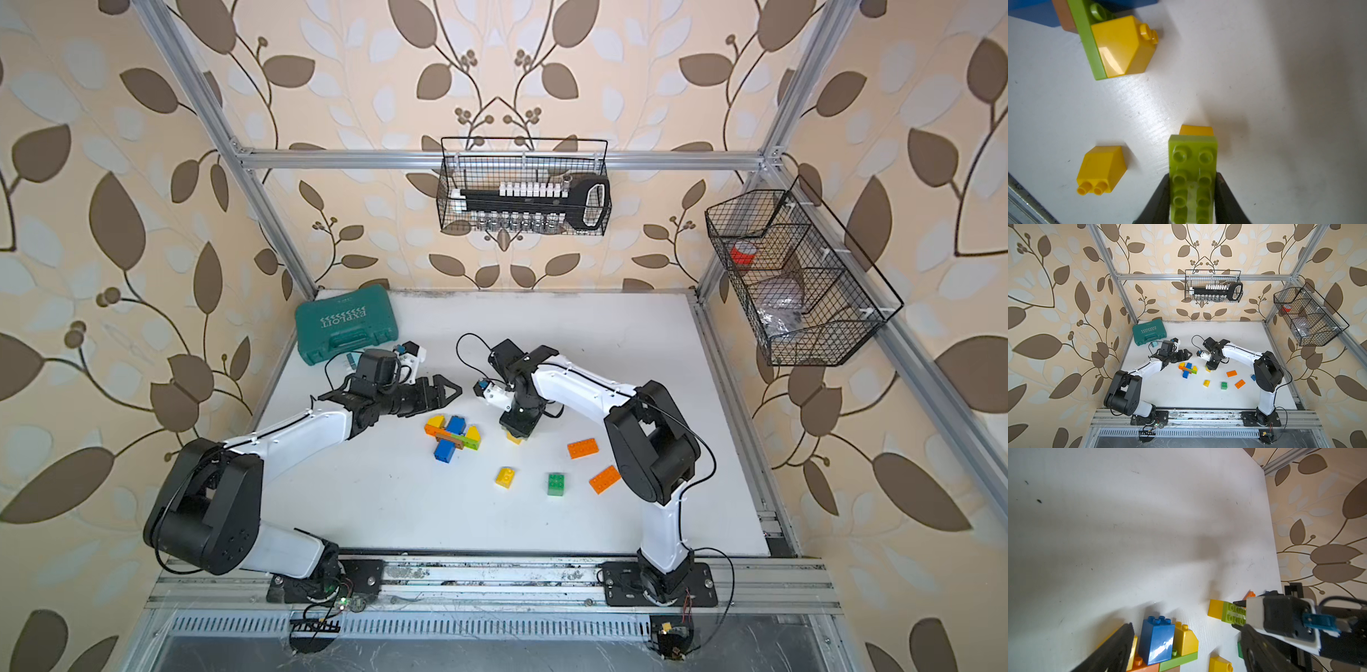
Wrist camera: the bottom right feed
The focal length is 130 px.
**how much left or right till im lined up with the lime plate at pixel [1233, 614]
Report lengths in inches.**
3.3 inches to the right

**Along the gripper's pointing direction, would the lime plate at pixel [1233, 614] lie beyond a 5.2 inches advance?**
no

